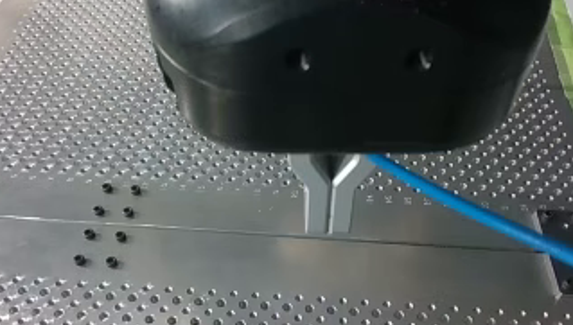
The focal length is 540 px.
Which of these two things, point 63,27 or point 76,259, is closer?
point 76,259

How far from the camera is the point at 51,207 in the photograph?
0.558 meters

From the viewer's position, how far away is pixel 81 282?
1.638 ft

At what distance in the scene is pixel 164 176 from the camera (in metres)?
0.590

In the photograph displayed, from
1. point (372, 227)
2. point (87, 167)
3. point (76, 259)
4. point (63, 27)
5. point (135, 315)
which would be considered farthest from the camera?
point (63, 27)

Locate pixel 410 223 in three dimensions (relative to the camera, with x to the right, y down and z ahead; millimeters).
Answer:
(126, 62, 552)

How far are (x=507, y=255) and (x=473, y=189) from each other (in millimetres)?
86

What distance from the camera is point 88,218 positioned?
0.549m

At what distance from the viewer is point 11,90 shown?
685 millimetres

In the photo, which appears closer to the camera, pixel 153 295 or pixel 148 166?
pixel 153 295

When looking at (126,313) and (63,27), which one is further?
(63,27)

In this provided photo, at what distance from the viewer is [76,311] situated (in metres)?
0.477

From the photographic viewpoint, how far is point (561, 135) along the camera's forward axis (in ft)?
2.118

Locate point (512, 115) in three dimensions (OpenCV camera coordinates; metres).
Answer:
(0.275, -0.057, 0.669)

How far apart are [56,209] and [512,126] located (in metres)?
0.522

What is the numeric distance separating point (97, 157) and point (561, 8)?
70.3cm

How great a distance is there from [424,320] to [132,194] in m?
0.318

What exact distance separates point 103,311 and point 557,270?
0.420 meters

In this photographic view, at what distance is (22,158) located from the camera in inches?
23.81

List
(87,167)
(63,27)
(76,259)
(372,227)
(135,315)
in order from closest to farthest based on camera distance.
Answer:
(135,315) < (76,259) < (372,227) < (87,167) < (63,27)

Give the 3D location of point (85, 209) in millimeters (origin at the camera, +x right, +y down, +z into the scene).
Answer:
(-205, 48, 558)

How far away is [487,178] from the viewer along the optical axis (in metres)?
0.597

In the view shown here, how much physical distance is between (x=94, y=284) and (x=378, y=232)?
27.5 centimetres
